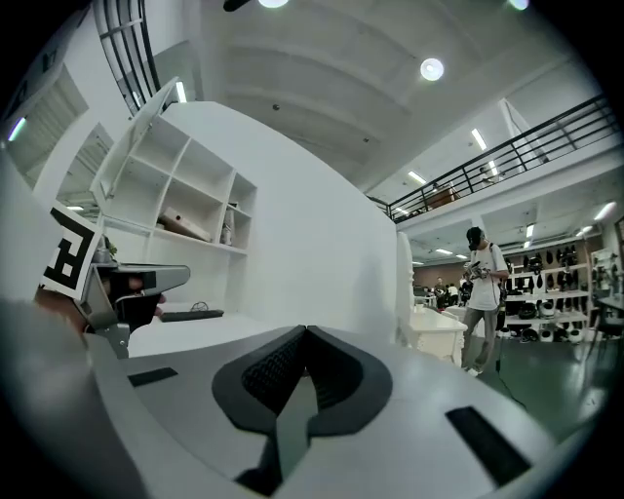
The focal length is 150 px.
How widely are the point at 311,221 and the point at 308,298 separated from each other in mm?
780

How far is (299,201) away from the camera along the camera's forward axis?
1513mm

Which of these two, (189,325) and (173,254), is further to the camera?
(173,254)

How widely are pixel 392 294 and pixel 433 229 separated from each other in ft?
9.400

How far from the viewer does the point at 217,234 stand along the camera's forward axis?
90.9cm

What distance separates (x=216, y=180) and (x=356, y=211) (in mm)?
1612

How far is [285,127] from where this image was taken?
3.822 meters

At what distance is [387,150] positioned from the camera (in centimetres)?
417.0

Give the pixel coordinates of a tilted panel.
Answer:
(137,122)

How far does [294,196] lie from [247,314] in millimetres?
1223

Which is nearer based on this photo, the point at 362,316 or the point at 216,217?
the point at 216,217

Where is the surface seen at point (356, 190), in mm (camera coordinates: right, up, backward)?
(681, 911, -1942)

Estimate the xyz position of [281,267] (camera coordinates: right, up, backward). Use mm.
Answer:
(-240, -115, -1291)

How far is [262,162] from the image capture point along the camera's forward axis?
4.769ft

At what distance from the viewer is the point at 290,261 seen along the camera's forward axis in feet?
4.382

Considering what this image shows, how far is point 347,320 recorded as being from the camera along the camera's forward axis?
4.948ft

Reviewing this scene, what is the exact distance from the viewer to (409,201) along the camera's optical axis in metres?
3.944

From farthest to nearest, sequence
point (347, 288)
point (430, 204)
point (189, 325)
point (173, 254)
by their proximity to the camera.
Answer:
point (430, 204), point (347, 288), point (173, 254), point (189, 325)
